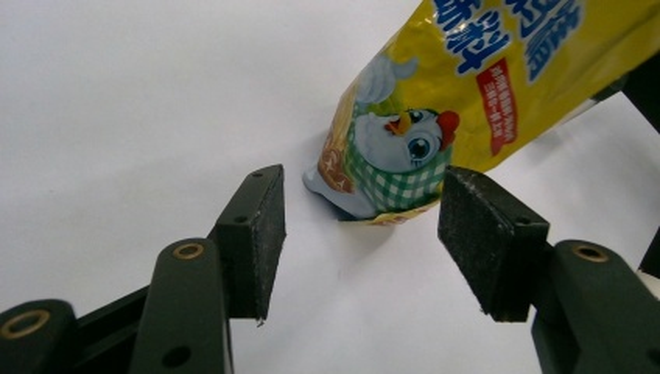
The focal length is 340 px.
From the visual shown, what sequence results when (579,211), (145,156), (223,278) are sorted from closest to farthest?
(223,278) → (145,156) → (579,211)

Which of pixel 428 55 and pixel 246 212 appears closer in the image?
pixel 246 212

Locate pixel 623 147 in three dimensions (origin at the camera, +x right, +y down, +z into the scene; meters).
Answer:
(0.383, -0.052, 0.437)

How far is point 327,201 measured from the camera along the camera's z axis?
210 millimetres

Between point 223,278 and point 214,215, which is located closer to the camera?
point 223,278

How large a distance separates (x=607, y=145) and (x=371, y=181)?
0.420 m

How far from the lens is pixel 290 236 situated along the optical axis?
191 millimetres

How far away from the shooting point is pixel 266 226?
8.6cm

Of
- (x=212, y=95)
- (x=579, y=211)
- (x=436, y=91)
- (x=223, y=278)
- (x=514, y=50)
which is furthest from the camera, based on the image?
(x=579, y=211)

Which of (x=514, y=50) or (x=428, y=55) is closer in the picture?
(x=514, y=50)

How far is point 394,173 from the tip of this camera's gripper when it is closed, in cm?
5.0

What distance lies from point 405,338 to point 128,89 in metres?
0.212

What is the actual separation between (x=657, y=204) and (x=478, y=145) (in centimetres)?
45.0

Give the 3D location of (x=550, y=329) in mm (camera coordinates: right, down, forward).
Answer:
(44, 28, 67)

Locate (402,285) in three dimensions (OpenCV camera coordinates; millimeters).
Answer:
(45, 61, 210)

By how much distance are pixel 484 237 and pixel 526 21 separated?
89 millimetres

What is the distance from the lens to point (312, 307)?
0.179 m

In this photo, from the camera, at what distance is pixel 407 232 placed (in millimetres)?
229

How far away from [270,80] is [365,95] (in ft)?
0.298

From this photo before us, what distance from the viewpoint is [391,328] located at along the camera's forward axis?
0.195m

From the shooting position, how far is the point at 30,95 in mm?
165

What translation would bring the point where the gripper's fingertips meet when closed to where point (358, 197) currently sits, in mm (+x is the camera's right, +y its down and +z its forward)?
(5, 3, 65)

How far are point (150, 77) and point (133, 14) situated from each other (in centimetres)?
4.8

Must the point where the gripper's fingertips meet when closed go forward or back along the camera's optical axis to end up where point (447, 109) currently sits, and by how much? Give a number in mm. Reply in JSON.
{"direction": "forward", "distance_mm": 30}

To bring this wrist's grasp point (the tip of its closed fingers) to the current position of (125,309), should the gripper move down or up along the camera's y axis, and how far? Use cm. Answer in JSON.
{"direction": "down", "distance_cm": 2.2}

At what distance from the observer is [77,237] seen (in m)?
0.149

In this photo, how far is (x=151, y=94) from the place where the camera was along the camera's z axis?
19.2cm
